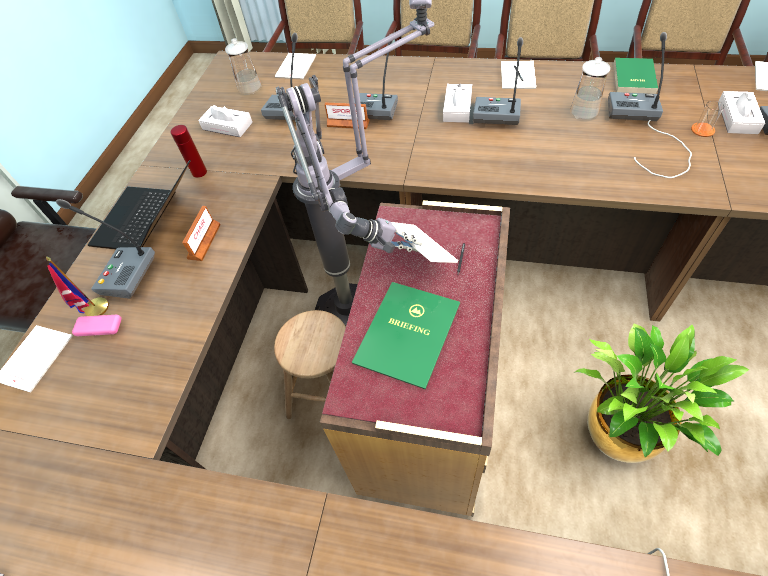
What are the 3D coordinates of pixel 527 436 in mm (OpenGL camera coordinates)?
(601, -622, -2126)

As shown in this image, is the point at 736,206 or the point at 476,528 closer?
the point at 476,528

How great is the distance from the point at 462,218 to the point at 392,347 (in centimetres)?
56.6

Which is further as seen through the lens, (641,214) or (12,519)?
(641,214)

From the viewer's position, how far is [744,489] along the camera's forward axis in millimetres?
1940

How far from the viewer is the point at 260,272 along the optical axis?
2576 mm

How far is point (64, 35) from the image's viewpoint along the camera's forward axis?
2.947m

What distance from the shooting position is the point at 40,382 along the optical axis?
159.5 centimetres

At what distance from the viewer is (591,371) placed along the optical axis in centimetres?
180.2

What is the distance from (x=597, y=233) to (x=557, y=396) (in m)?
0.775

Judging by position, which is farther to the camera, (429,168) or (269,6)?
(269,6)

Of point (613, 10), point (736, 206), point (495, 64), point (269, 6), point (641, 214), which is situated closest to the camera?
point (736, 206)

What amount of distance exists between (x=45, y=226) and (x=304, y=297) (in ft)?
4.025

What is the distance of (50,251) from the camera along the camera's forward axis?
7.325 feet

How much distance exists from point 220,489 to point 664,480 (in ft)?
5.477

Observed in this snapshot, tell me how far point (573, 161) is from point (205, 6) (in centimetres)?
324.1

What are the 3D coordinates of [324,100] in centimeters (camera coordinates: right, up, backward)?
(-27.5, 86.5, -234.2)

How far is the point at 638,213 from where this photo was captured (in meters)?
2.209

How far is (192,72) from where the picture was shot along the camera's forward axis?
3.998m

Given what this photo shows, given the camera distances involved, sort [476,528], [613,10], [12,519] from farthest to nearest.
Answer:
[613,10], [12,519], [476,528]

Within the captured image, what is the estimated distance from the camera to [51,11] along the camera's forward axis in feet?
9.335

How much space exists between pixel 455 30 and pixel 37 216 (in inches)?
101.58

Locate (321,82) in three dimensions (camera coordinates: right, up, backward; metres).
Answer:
(-0.299, 0.983, -2.429)
